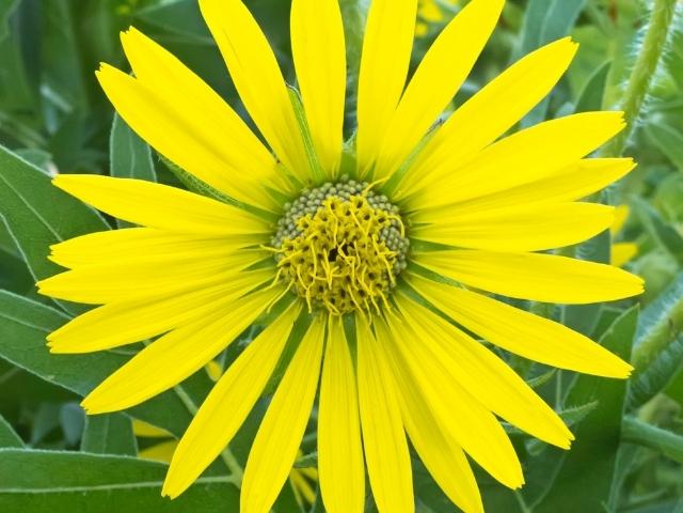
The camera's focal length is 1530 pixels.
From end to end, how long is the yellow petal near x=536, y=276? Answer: 3.7 cm.
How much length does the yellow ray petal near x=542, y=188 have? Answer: My estimate is 3.6 cm.
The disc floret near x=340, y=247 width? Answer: Approximately 2.3 cm.
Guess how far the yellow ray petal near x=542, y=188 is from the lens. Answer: I'd estimate 24.7 cm.
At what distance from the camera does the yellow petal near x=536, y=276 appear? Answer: Close to 24.8 cm.
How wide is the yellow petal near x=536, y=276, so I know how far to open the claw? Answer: roughly 0.7 cm
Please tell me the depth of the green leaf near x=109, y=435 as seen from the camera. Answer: Looks like 28.5 cm.
